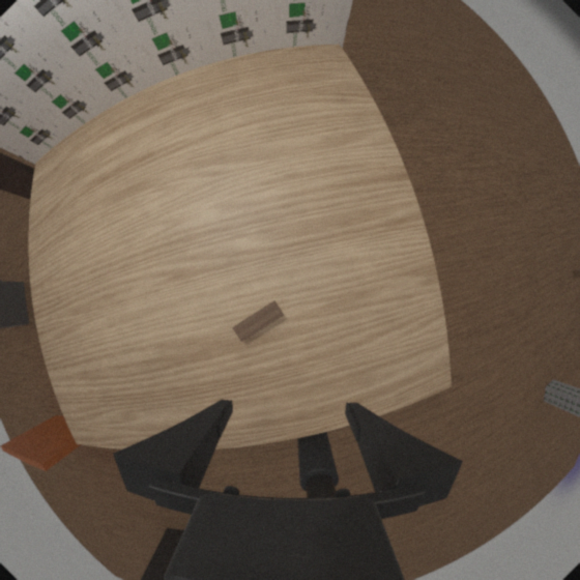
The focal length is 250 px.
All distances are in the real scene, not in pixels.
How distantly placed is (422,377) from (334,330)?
9.06 inches

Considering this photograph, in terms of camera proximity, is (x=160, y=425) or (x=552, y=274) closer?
(x=160, y=425)

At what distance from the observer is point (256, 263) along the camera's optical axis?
457mm

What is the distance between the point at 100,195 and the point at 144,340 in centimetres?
37.5

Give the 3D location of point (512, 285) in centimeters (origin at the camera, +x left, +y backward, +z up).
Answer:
(-173.5, -138.5, 3.6)

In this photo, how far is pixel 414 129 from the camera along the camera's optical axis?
1.376 meters

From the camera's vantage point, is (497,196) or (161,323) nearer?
(161,323)

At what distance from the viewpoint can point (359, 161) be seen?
45.5 centimetres

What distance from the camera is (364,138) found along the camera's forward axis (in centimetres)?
45.5

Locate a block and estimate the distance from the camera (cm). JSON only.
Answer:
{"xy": [258, 321], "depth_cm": 43.8}

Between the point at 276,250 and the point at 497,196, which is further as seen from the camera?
the point at 497,196

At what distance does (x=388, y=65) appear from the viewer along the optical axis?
137.1 cm

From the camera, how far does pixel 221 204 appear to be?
0.456 meters

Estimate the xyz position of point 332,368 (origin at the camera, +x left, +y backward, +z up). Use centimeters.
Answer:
(-8.3, -45.8, -15.1)

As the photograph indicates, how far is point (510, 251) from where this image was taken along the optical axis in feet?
4.537

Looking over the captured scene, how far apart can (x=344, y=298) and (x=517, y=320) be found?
6.478ft

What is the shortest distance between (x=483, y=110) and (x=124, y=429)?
3164mm

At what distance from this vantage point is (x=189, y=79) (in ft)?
1.486
